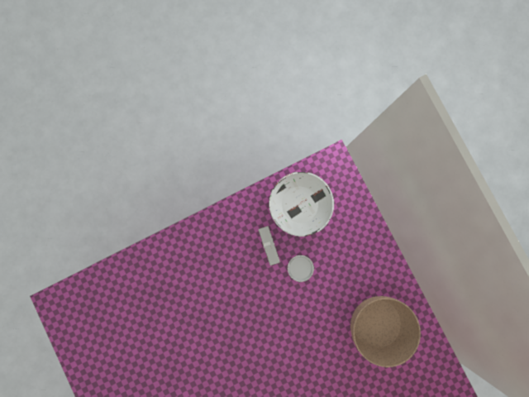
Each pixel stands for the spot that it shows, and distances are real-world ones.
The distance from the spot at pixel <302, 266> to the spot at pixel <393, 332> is 35.8 centimeters.
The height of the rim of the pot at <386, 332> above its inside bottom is 9.3 centimeters.
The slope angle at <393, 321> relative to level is 0 deg.
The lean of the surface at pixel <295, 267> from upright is 90 deg.
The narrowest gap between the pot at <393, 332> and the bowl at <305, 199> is 25.5 centimeters.
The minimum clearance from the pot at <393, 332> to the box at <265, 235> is 27.4 centimeters.
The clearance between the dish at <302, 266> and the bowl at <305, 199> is 7.1 centimeters.
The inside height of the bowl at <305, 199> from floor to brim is 4.9 centimeters.
